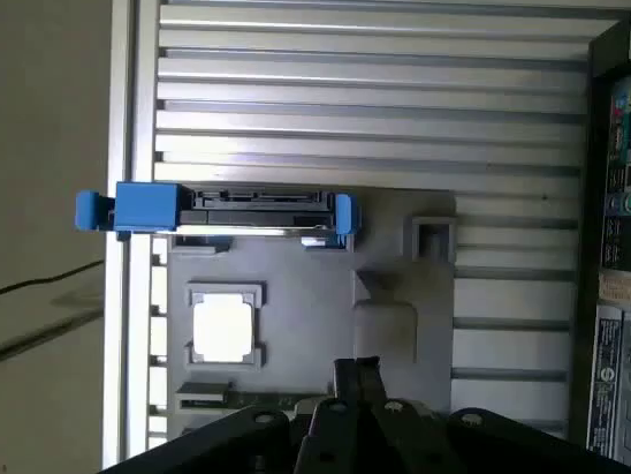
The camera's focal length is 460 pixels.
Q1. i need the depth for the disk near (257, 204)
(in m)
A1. approximately 0.197 metres

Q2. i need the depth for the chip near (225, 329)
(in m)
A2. approximately 0.334 metres

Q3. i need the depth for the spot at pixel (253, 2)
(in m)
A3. approximately 0.353 metres

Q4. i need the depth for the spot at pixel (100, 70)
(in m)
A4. approximately 1.212 metres

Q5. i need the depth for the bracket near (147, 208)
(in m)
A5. approximately 0.193 metres

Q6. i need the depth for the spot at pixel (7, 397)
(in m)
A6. approximately 1.219 metres

